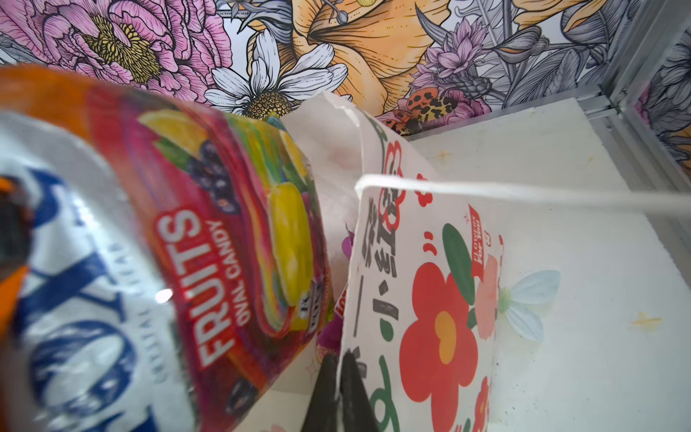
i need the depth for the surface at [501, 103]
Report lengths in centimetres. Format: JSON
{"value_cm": 43.9}

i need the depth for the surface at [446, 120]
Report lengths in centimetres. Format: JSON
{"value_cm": 47.0}

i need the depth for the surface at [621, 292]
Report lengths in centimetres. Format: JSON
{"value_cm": 26.7}

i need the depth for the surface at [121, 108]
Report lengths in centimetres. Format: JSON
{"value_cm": 6.4}

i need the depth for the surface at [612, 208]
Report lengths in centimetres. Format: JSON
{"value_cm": 30.4}

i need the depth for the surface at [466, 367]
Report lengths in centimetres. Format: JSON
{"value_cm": 17.3}

